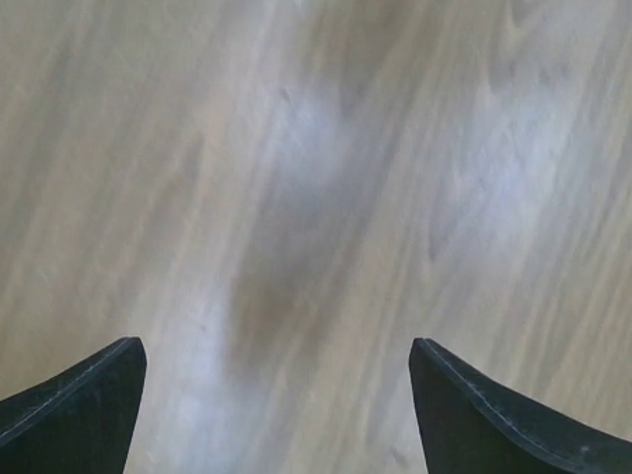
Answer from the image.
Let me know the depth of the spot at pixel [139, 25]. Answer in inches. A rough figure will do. 11 inches
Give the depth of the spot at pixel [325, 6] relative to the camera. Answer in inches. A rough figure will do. 11 inches
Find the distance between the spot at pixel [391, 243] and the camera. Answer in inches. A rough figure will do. 11 inches
